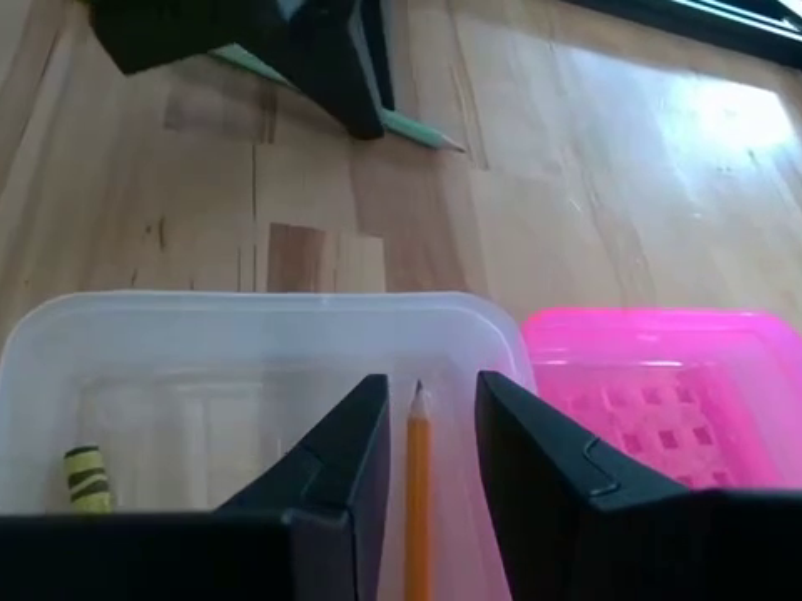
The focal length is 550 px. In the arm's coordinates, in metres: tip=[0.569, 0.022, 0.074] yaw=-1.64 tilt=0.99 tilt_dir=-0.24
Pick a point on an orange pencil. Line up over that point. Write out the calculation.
Orange pencil: pixel (416, 484)
Going straight down, the gripper lands at: (355, 489)
Gap right in the picture ≈ 0.017 m
Gap up in the picture ≈ 0.001 m
Picture right, in the arm's axes = (cos(yaw), sin(yaw)) = (cos(-1.64), sin(-1.64)) = (-0.069, -0.998)
Picture up, in the arm's axes = (-sin(yaw), cos(yaw)) = (0.998, -0.069)
Move = gap right * picture right + gap up * picture up = 0.017 * (-0.069, -0.998) + 0.001 * (0.998, -0.069) = (0.000, -0.017) m
Target = tip + move = (0.569, 0.022) + (0.000, -0.017) = (0.569, 0.005) m
Length of the move = sqrt(0.000^2 + (-0.017)^2) = 0.017 m
Lined up before the move (within 0.02 m)? 0.017 < 0.02, so yes
